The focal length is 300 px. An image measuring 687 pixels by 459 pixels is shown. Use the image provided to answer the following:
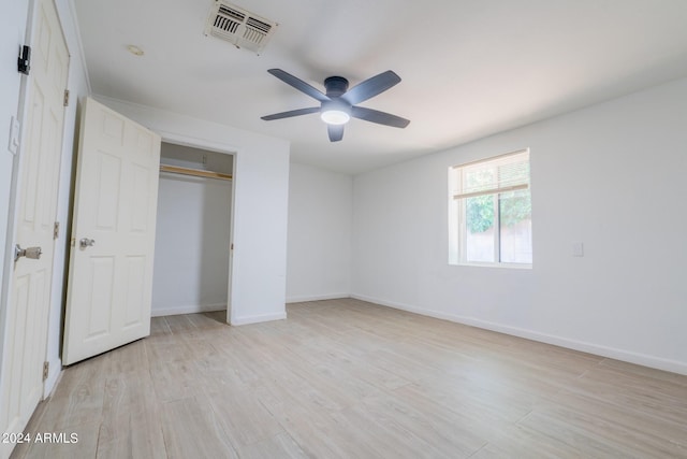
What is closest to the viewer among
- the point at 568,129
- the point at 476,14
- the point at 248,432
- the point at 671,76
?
the point at 248,432

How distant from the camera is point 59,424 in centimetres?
158

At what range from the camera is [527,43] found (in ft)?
6.82

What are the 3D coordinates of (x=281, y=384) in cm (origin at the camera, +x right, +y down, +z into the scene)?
(-44, 110, 212)

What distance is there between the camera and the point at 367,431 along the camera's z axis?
1.59 meters

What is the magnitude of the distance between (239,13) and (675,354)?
163 inches

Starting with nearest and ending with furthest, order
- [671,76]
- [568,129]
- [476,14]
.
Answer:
1. [476,14]
2. [671,76]
3. [568,129]

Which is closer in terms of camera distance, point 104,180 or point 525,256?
point 104,180

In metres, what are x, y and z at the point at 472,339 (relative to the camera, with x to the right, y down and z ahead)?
(1.42, 1.20, 3.27)

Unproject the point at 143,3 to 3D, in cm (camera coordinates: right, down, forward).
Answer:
(-122, -137, 182)

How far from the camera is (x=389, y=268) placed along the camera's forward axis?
5.13 meters

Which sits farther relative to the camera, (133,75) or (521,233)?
(521,233)

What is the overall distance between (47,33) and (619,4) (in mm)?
3132

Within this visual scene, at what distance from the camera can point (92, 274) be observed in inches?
97.1

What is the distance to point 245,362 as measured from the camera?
2488mm

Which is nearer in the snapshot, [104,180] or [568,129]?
[104,180]

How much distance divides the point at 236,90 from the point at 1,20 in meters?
1.93

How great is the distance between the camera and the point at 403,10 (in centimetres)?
181

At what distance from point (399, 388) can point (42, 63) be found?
108 inches

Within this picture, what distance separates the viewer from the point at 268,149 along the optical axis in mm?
3973

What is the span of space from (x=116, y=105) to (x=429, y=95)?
315cm

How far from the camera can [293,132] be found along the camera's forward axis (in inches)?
150

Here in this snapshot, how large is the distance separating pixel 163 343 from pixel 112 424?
1407 millimetres
